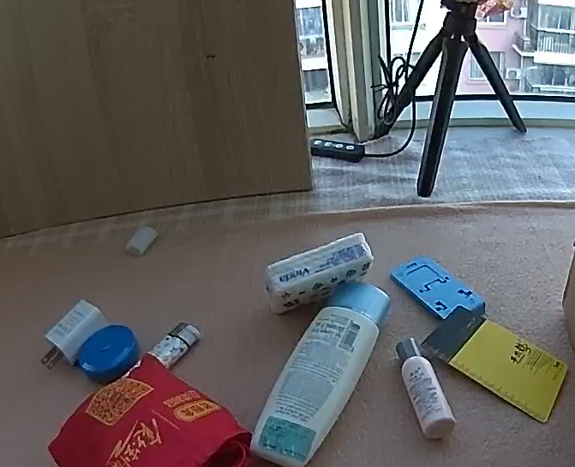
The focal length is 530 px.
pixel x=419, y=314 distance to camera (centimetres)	37.4
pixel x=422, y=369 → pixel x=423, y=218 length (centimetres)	19.0
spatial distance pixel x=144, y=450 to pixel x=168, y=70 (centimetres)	36.5
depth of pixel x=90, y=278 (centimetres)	49.2
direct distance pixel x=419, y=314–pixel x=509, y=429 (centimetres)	11.4
